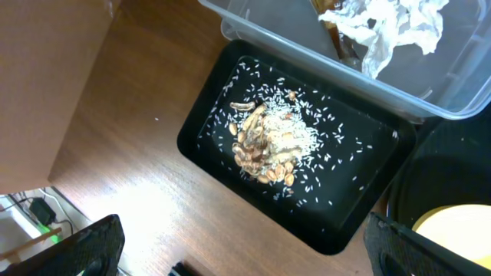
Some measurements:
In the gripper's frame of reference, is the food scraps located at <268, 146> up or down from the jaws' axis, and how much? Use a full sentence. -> The up/down move of the end effector in its own frame that lines it up with the food scraps located at <268, 146> is 3.8 in down.
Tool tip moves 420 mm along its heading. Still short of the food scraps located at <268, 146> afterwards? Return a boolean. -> false
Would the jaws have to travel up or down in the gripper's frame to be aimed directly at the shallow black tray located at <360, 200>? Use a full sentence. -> To aim directly at the shallow black tray located at <360, 200>, the end effector must shift, in its own frame, down.
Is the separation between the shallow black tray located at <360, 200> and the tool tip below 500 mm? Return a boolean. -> true
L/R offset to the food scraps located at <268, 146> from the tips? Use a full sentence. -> Seen from the wrist camera, the food scraps located at <268, 146> is offset from the fingertips by 1.2 in right.
